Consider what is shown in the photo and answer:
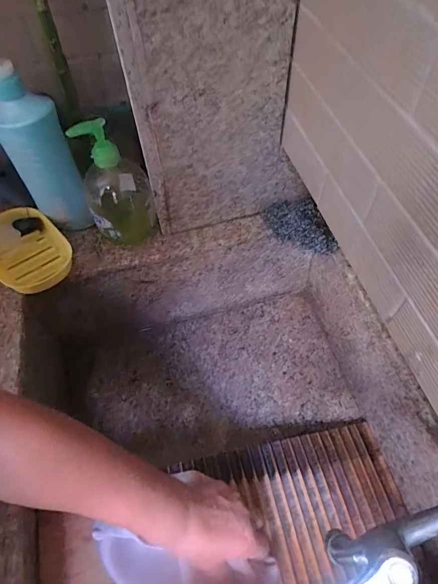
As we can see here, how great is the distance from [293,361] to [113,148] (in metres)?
0.455

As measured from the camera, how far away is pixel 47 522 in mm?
412

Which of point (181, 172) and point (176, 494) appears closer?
point (176, 494)

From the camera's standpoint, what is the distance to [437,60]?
20.8 centimetres

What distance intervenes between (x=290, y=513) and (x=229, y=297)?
35.7 centimetres

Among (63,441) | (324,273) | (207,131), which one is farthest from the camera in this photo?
(324,273)

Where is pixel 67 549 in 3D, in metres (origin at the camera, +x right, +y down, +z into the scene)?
(-0.168, 0.288, 0.411)

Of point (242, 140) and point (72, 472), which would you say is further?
point (242, 140)

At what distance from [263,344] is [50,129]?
18.69 inches

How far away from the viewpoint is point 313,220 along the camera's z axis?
1.671 ft

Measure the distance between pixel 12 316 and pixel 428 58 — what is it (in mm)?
489

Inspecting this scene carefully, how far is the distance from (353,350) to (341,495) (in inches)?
8.07

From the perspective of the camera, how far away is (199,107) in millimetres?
408

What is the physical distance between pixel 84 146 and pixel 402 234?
36.6 centimetres

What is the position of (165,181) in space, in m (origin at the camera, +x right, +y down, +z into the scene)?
(-0.068, -0.141, 0.467)

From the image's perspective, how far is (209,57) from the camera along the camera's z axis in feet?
1.224

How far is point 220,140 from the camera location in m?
0.447

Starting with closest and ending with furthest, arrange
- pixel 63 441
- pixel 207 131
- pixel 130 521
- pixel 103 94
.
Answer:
pixel 63 441, pixel 130 521, pixel 207 131, pixel 103 94

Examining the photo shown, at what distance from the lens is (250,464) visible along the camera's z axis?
509mm

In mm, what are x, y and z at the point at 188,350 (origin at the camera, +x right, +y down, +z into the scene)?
(-57, 108, 681)

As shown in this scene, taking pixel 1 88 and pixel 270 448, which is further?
pixel 270 448

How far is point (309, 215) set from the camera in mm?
507

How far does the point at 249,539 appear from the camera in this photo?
38.7 cm
